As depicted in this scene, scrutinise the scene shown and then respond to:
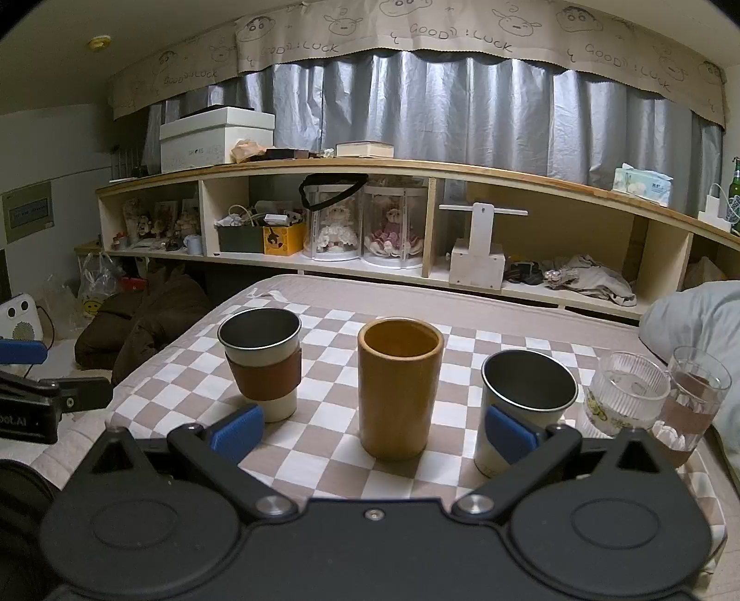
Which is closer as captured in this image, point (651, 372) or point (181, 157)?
point (651, 372)

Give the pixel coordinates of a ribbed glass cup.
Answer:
(624, 400)

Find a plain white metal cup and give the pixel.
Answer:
[525, 407]

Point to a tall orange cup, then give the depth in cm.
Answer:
(398, 386), 26.8 cm

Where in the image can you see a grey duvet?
(694, 315)

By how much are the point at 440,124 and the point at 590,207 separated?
537 millimetres

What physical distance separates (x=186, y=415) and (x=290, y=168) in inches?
27.42

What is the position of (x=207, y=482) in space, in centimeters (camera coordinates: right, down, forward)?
(-3.7, 3.5, 6.3)

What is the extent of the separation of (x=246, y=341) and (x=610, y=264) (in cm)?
107.4

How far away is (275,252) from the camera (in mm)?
1007

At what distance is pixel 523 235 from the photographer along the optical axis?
37.84 inches

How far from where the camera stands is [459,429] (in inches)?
13.78

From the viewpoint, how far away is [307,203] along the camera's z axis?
91.1 centimetres

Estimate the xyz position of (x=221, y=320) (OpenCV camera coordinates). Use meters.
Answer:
(-0.262, -0.001, 0.541)

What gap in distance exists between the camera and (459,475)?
0.295 metres

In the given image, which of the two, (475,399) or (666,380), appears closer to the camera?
(666,380)

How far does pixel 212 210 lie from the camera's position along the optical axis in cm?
98.6

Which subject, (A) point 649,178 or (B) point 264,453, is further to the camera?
(A) point 649,178

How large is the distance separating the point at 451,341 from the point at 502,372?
0.213 m

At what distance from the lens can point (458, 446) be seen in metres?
0.327

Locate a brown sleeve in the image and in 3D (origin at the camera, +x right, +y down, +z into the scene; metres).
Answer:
[263, 363], at (-0.105, 0.039, 0.305)

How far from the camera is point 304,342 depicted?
49.7cm
